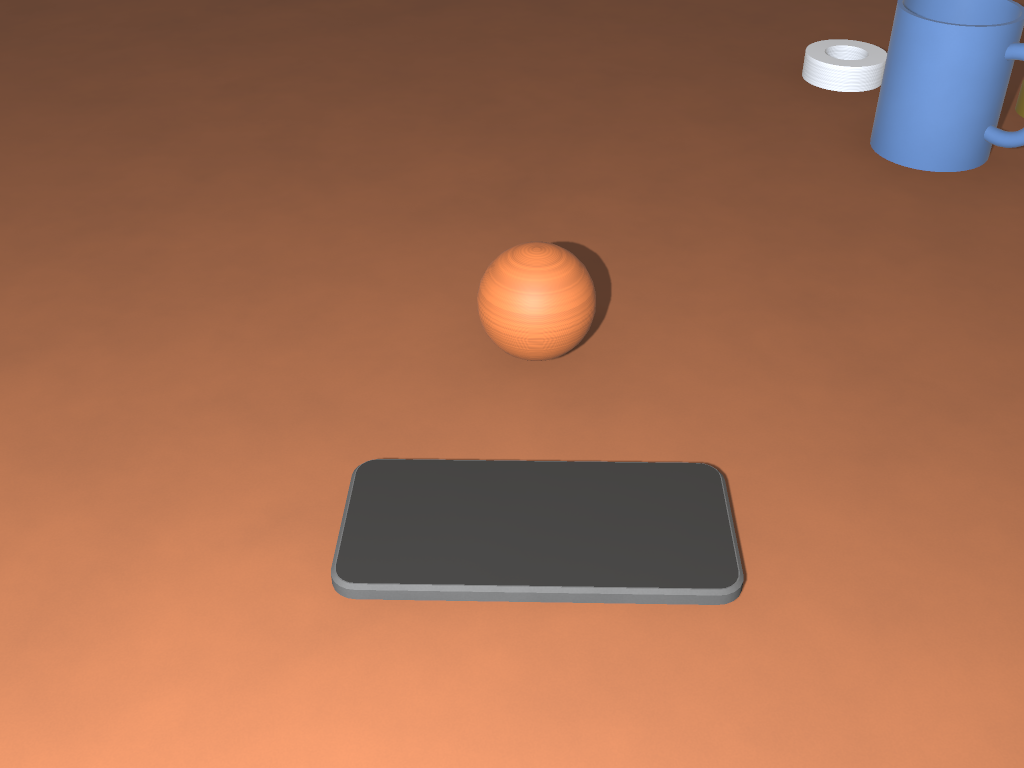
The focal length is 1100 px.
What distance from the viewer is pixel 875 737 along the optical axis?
35.9 cm

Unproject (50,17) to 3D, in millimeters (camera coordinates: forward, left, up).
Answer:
(965, 405, 322)

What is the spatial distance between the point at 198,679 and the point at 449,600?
92mm

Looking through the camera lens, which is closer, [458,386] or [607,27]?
[458,386]

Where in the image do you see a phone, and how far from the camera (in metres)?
[537,533], 0.425 metres

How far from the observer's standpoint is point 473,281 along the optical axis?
59.5cm

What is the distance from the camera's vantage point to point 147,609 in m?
0.406

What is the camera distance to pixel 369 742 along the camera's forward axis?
0.359 meters

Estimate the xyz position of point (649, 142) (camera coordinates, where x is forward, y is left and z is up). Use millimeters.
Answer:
(740, -93, 163)

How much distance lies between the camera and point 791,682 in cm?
37.7

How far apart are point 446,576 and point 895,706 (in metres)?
0.162

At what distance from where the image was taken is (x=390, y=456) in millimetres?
476

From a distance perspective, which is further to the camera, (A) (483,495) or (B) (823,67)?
(B) (823,67)

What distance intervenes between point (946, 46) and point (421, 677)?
50.3cm

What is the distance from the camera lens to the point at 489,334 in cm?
51.7

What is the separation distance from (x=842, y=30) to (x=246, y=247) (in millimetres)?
564

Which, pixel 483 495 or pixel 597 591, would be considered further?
pixel 483 495

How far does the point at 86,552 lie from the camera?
1.411ft
